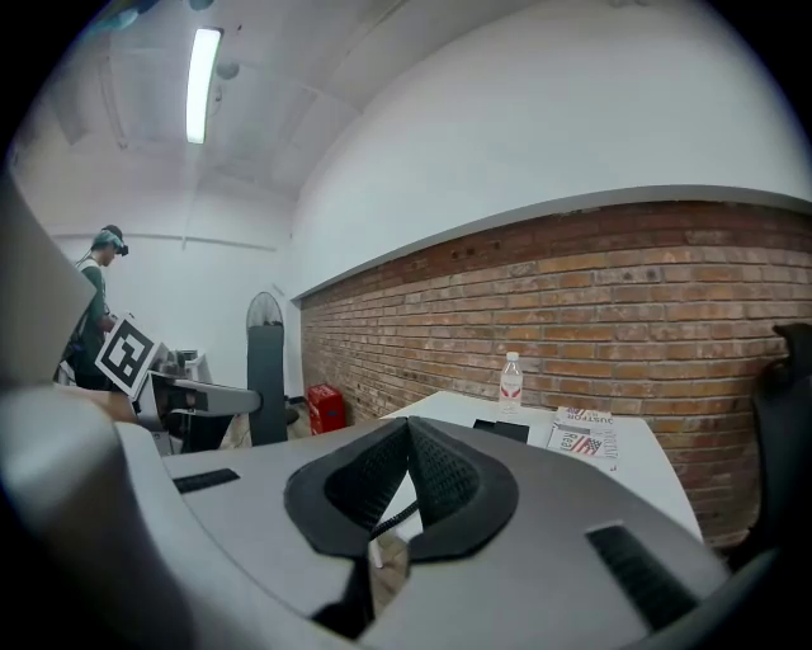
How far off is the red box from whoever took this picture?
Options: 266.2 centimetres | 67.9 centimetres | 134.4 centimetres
134.4 centimetres
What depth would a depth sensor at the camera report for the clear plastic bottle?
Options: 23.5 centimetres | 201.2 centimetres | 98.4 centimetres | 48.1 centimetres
48.1 centimetres
